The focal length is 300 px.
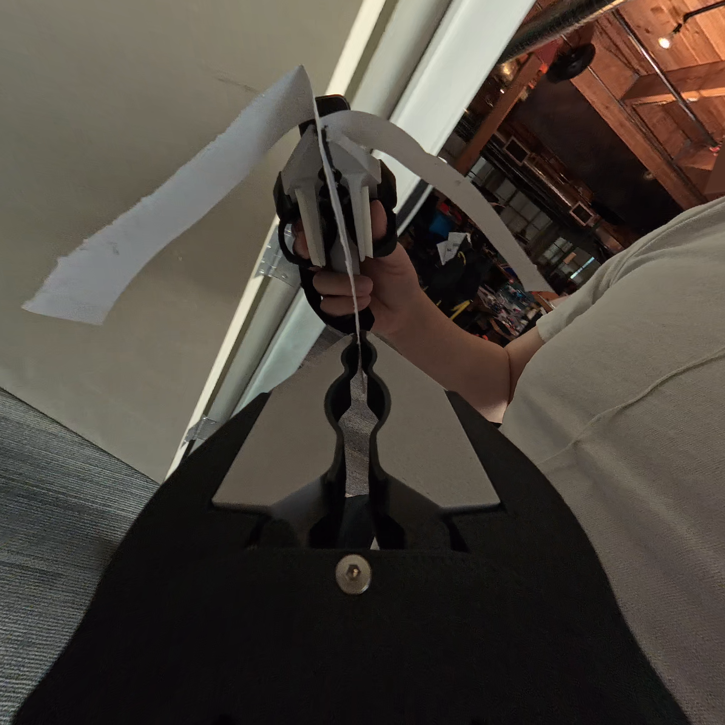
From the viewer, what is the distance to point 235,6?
38.2 cm

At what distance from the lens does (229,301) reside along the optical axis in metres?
0.601

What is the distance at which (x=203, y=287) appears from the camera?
23.50 inches

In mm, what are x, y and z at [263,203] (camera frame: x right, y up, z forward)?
(-160, 257, 492)

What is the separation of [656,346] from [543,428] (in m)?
0.092

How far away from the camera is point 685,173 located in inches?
177.67

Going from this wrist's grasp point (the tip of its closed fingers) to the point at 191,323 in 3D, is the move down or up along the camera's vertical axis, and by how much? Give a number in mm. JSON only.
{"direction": "up", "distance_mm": 68}

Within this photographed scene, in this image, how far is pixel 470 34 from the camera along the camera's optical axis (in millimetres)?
405

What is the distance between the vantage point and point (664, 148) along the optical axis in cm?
434.4

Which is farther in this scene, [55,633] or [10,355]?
[10,355]

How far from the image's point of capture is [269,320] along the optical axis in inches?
27.15

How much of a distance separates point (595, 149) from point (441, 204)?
2.321 meters

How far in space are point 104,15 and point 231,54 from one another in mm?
189

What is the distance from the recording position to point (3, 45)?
0.467 meters

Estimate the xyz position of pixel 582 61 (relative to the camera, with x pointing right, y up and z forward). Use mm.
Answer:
(2635, 3614, 3651)

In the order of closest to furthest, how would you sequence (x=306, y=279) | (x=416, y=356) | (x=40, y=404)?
(x=306, y=279) → (x=416, y=356) → (x=40, y=404)

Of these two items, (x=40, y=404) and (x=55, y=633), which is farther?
(x=40, y=404)

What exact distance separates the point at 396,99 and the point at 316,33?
0.132 m

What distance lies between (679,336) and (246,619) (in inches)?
10.79

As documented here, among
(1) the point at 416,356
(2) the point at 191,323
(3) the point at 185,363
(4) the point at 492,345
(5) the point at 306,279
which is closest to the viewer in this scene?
(5) the point at 306,279

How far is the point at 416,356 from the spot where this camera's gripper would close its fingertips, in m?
0.179

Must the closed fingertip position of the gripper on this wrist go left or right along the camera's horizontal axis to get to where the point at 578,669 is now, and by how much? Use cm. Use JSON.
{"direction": "right", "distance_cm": 2.9}

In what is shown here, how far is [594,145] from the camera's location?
439.5cm

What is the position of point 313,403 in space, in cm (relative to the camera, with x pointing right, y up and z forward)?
(-1.5, -1.2, 9.2)

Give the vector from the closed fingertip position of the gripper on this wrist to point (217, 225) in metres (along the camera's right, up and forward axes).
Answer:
(-0.251, 0.223, 0.375)

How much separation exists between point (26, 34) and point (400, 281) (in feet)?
2.297

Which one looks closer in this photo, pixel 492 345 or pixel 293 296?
pixel 492 345
